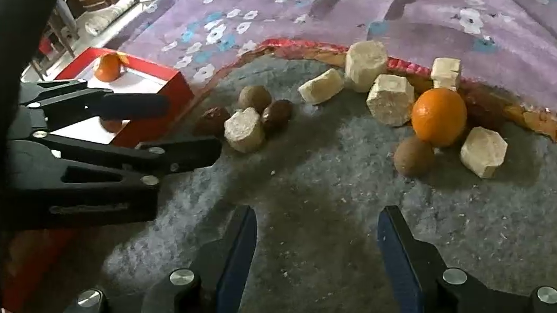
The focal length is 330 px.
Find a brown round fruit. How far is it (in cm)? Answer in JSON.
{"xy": [278, 113], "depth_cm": 20.5}
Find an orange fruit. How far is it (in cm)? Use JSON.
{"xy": [439, 113], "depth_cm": 16.4}
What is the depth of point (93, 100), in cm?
17.5
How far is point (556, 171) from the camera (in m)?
0.149
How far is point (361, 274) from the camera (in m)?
0.148
